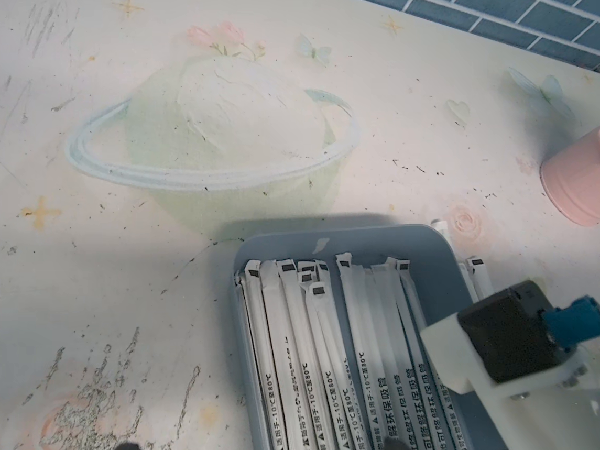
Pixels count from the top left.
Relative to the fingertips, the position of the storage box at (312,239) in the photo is higher.
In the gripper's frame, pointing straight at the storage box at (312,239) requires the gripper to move down.
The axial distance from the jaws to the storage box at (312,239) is 17.2 centimetres.
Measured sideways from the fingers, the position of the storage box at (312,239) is 3.9 centimetres right.
